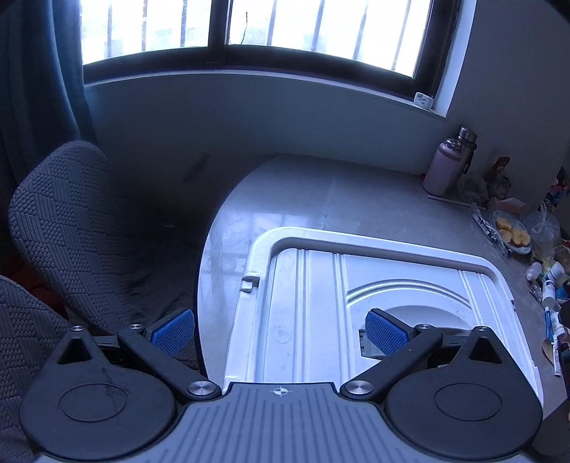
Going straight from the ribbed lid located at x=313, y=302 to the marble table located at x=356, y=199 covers 0.503 m.
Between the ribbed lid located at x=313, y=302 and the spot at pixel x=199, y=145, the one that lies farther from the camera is the spot at pixel x=199, y=145.
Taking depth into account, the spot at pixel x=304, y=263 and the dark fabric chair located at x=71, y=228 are 0.559 m apart.
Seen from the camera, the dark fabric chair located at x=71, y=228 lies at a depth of 0.481 m.
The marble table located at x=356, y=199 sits 0.661 m from the camera.
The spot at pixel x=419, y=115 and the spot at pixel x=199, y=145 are 0.680 m apart.
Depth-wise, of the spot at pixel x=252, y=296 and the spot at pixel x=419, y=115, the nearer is the spot at pixel x=252, y=296.
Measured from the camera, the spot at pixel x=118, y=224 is 0.666 m away.
